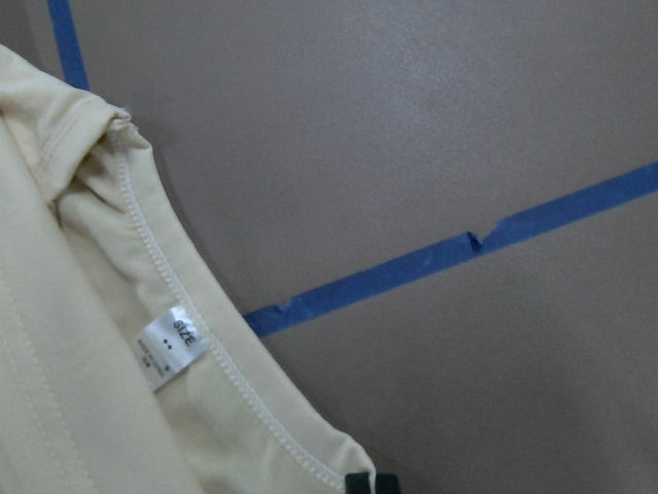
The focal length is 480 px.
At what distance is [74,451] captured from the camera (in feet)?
0.526

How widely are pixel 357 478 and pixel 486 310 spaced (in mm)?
69

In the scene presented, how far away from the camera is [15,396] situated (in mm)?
165

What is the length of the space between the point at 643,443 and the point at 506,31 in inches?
6.14

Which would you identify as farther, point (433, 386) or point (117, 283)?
point (117, 283)

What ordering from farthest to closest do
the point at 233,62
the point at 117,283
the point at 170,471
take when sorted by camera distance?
the point at 233,62, the point at 117,283, the point at 170,471

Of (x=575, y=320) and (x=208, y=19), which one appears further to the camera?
(x=208, y=19)

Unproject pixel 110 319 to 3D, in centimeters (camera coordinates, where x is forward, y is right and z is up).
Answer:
(17.7, -8.2, -2.8)

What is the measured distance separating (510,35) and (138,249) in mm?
168

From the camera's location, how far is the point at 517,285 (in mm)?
165

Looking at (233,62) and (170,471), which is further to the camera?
(233,62)

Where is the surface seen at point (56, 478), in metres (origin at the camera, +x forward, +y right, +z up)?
(0.158, -0.092, -0.078)

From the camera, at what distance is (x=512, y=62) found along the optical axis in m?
0.186

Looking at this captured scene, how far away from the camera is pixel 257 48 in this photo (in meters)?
0.202

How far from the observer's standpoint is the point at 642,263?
0.162m

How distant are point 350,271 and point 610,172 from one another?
3.94 inches

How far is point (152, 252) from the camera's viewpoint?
0.587 feet

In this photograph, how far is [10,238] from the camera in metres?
0.177

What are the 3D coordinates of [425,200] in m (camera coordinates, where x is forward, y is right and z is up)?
(0.177, 0.035, 0.017)

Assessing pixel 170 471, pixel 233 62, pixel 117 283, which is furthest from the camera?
pixel 233 62

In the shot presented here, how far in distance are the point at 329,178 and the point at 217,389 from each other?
87 mm

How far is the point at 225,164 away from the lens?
19.1 cm

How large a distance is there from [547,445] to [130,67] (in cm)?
21.8
